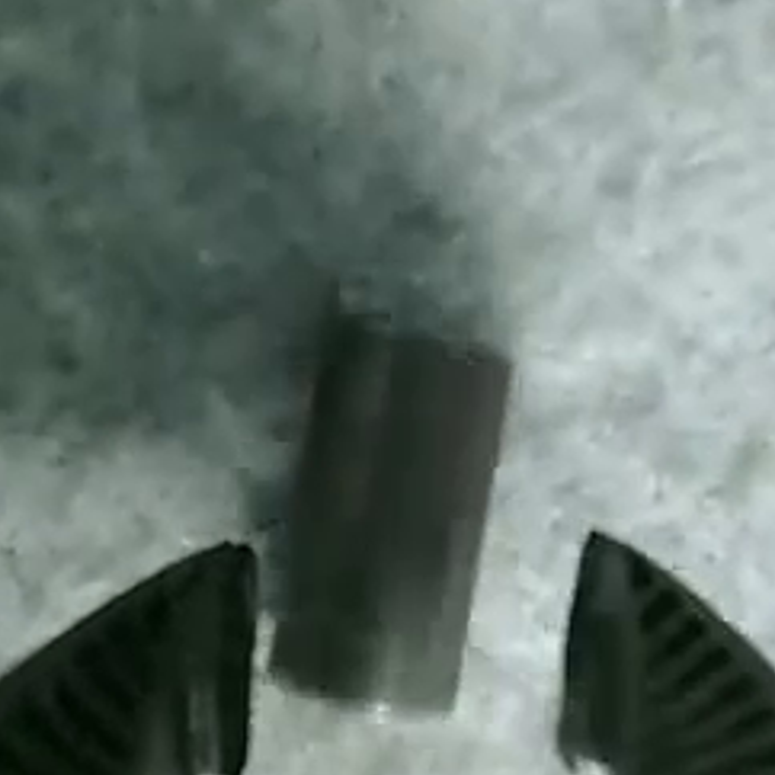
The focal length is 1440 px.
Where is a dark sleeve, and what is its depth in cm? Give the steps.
Location: (392, 501)
Opposite edges: (351, 701), (416, 335)
Size in pixels = sqrt((416 - 351)**2 + (701 - 335)**2) = 372 px
Real size ~ 3.3 cm
Distance from the camera = focal length * real size / size in pixels = 1440 * 3.3 / 372 = 12.8 cm
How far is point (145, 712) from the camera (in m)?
0.105
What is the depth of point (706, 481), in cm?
14.7
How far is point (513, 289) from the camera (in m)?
0.144
